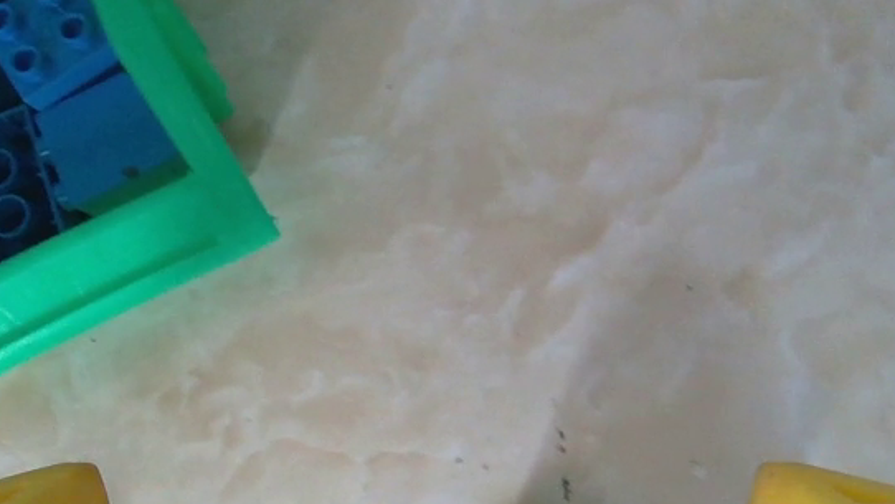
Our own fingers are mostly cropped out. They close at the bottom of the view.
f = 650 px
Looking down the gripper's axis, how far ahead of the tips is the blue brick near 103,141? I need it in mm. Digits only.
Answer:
113
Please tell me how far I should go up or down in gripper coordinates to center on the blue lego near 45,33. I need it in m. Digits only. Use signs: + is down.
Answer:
-0.048
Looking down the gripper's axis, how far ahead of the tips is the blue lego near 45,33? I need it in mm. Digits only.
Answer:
126
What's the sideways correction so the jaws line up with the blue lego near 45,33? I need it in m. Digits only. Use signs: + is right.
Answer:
-0.110
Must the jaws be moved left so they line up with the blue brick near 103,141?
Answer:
Yes.
